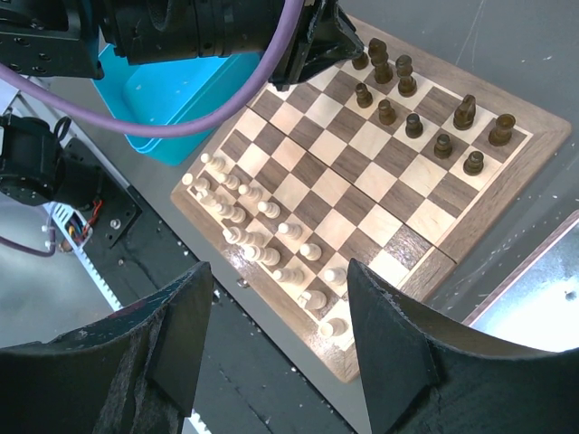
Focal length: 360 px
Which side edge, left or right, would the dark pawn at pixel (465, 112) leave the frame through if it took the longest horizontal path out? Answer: left
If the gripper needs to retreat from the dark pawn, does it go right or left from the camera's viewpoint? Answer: left
